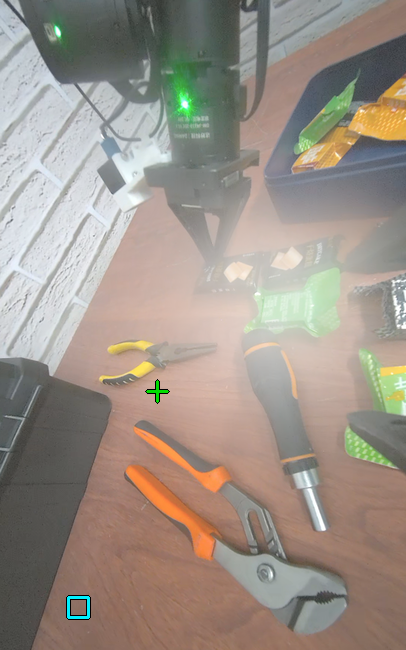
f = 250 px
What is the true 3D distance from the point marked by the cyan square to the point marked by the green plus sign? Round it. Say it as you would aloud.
twenty-one centimetres
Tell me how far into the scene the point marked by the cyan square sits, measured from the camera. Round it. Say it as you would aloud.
twenty-two centimetres
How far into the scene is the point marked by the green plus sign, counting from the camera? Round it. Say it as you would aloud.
twenty-nine centimetres
